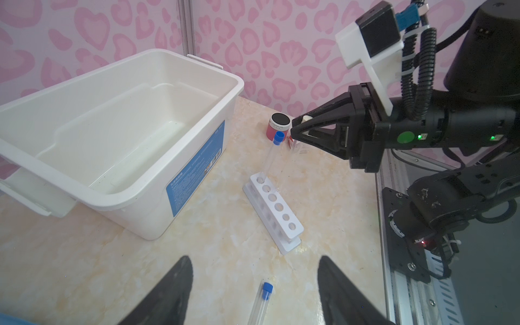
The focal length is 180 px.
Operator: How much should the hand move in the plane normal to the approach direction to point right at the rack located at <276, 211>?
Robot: right by 4.8 centimetres, then down by 14.3 centimetres
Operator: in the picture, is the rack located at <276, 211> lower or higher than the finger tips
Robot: higher
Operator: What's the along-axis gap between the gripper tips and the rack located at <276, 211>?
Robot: about 20.4 centimetres
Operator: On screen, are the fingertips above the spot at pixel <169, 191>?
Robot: no
